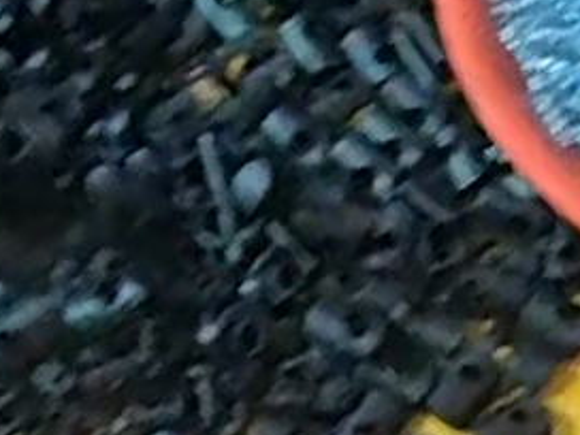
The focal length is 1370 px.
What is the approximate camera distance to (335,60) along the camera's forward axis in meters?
0.392

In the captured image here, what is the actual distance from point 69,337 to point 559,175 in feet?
0.434

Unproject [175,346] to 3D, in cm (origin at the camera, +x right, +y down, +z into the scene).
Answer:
(-2.8, 3.2, 34.2)

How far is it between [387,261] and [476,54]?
0.061 meters

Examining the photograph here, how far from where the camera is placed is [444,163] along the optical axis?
14.88 inches

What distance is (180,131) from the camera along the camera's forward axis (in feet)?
1.204

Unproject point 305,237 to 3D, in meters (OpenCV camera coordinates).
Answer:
(0.004, 0.005, 0.366)

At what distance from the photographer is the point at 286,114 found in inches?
15.16

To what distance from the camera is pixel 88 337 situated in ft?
1.130

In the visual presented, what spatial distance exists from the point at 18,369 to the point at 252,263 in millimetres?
64

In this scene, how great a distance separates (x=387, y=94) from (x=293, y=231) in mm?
51

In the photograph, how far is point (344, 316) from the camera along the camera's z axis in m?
0.348

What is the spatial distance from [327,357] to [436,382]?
0.030 meters

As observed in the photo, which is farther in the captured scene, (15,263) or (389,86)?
(389,86)

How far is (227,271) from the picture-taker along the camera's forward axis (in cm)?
35.0

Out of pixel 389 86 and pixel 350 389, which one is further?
pixel 389 86

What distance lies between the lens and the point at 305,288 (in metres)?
0.351

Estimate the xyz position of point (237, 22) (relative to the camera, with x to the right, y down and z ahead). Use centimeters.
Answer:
(-1.5, -5.5, 39.6)

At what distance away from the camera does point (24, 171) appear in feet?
1.150

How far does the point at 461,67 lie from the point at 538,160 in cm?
3.3
